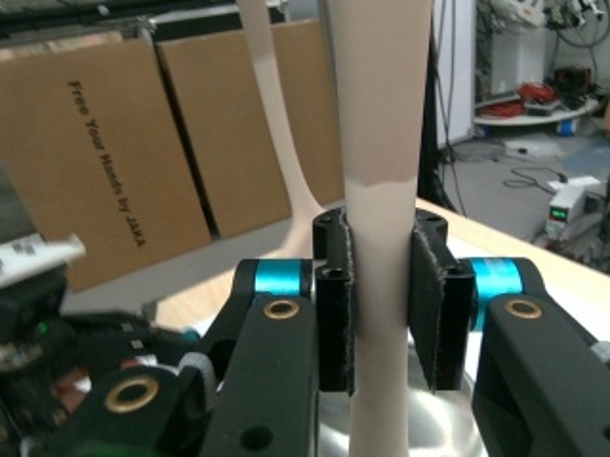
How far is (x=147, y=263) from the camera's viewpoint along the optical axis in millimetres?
1968

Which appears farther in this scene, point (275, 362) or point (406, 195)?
point (406, 195)

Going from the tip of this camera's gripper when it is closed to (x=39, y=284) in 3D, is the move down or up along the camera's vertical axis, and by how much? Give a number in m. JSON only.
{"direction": "down", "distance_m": 0.026}

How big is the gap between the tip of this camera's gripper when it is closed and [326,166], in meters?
2.078

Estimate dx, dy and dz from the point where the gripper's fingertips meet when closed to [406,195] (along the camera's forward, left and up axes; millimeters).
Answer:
(-31, -3, 13)

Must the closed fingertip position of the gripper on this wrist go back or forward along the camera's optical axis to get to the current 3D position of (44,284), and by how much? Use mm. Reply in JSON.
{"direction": "forward", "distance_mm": 135}

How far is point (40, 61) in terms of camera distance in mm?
1511

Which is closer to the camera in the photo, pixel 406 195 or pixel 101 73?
pixel 406 195

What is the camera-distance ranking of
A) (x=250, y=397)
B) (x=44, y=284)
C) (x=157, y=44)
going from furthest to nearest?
1. (x=157, y=44)
2. (x=44, y=284)
3. (x=250, y=397)

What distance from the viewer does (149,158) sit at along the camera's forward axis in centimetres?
179.3

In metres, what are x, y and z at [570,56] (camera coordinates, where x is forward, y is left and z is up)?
(2.929, -1.980, 1.287)

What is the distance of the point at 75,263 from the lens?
1817 mm

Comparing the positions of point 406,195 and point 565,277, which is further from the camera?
point 565,277

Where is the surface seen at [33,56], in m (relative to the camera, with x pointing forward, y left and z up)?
(1.494, 0.939, 0.599)

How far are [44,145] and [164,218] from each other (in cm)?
53.1

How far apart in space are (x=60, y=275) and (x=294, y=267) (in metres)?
0.222

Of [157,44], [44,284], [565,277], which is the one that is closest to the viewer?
[44,284]

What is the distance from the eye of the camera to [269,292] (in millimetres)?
80

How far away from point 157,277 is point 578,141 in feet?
8.175

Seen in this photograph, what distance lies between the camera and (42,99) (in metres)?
1.551

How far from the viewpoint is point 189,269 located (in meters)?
1.918

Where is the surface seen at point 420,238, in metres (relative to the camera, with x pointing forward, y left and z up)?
(0.084, -0.024, -0.002)

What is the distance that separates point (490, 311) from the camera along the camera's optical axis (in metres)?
0.066

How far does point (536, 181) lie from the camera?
2.044m

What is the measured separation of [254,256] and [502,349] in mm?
1891
